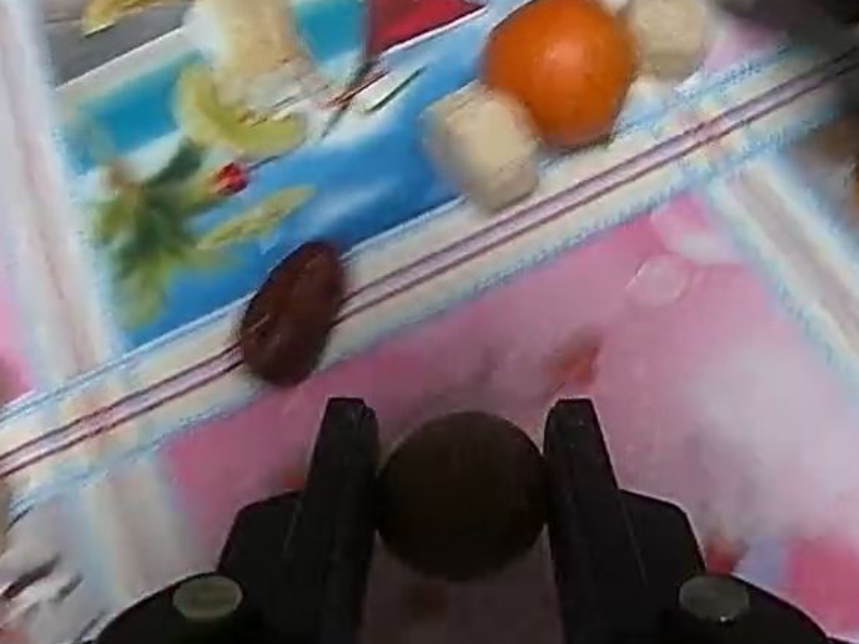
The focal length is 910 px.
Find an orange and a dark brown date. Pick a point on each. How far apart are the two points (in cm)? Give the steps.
Orange: at (564, 59), depth ≈ 17.6 cm
Dark brown date: at (286, 325), depth ≈ 16.5 cm
Offset across the image ≈ 7.3 cm
Depth offset = 17.6 − 16.5 = 1.1 cm
Straight-line distance = √(offset across the image² + depth offset²) = √(7.3² + 1.1²) = 7.4 cm
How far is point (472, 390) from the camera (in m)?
0.169
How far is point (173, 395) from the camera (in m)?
0.172
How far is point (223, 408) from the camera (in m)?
0.170
